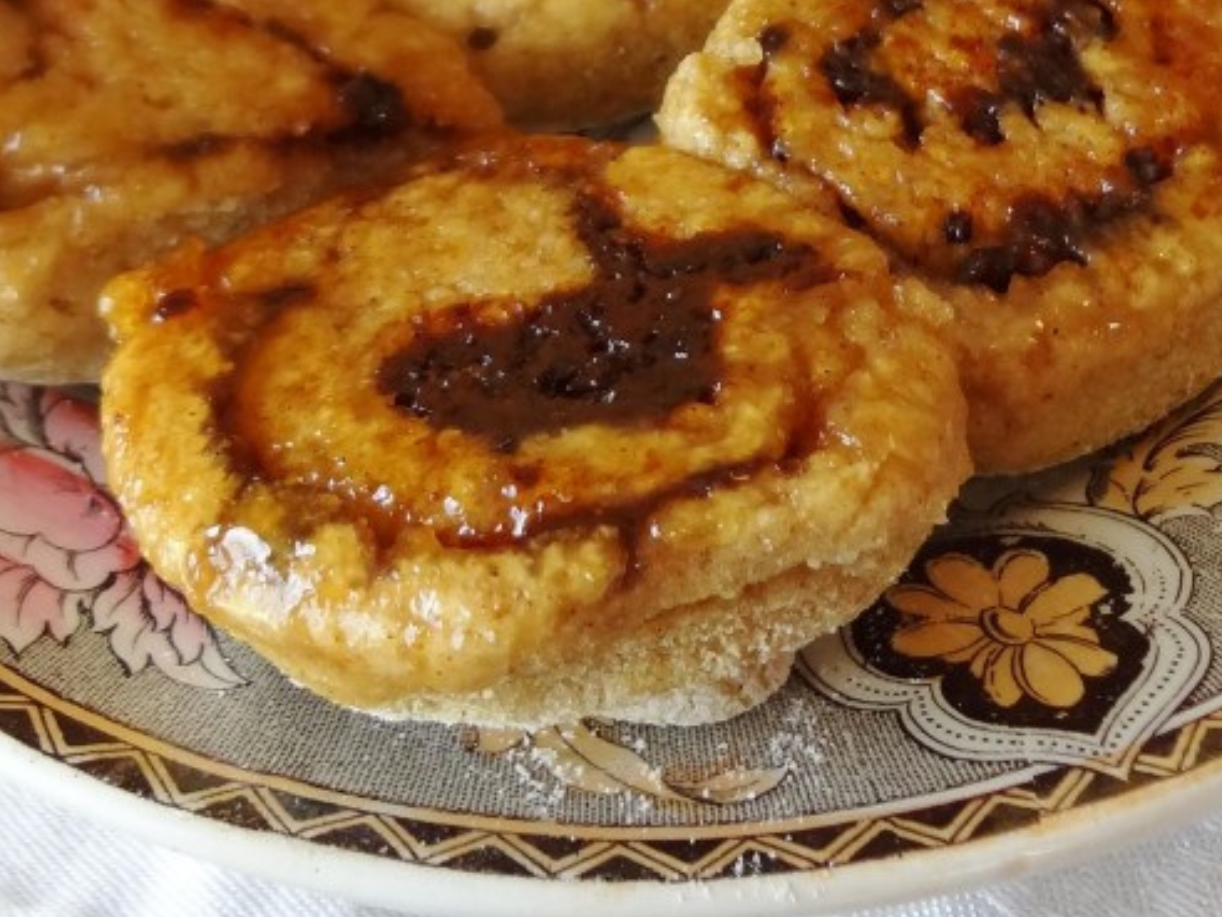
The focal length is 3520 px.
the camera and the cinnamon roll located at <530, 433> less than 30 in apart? yes
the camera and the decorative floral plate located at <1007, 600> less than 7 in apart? no
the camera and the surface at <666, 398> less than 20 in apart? yes
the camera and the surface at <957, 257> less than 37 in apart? yes
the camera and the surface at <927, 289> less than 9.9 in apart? no
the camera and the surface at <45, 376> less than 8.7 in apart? no
